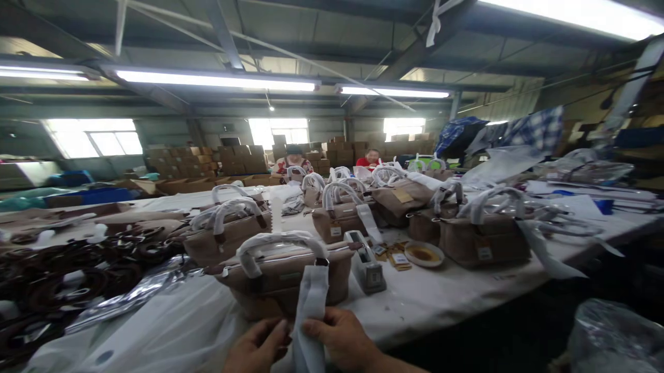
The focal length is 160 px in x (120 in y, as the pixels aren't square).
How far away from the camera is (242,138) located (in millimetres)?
6833

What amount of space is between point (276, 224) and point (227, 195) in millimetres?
803

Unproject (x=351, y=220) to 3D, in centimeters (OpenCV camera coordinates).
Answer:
(9.3, 18.5, 66.6)

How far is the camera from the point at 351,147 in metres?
7.17

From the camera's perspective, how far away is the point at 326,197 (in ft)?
2.25

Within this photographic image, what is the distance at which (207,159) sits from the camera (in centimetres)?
642.0

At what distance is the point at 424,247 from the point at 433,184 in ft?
0.99

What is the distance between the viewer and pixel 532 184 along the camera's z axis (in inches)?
47.46

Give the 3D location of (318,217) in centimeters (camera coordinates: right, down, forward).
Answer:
(-4.4, 16.2, 64.8)

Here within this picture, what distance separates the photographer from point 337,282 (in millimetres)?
371

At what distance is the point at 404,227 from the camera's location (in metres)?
0.76

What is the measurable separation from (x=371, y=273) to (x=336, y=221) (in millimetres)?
265

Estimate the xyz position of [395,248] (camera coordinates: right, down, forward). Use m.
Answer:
(0.245, 0.302, 0.596)

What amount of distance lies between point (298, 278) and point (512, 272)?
62.9cm

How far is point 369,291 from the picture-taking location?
430 mm

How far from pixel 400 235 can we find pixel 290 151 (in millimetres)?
1570

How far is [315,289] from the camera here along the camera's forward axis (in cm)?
29.6
